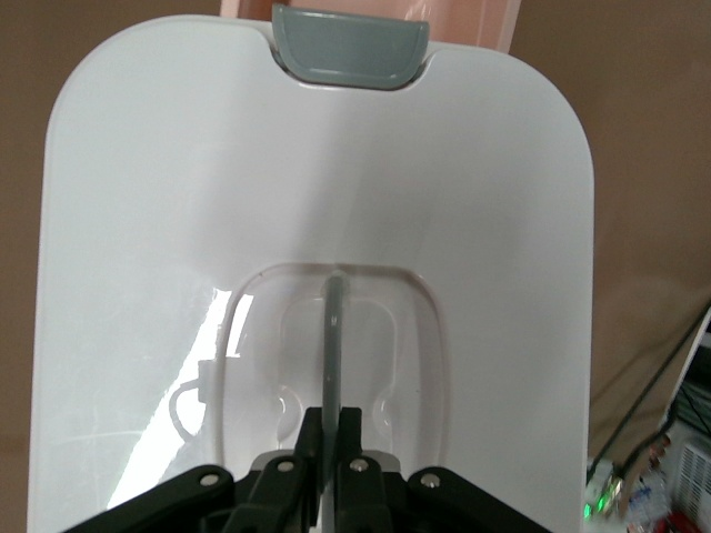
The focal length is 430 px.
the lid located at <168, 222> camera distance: 177mm
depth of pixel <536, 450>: 200mm
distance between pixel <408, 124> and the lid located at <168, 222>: 110mm
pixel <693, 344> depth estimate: 600mm
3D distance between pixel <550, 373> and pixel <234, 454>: 148mm
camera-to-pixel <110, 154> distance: 165mm
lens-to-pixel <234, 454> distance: 188mm
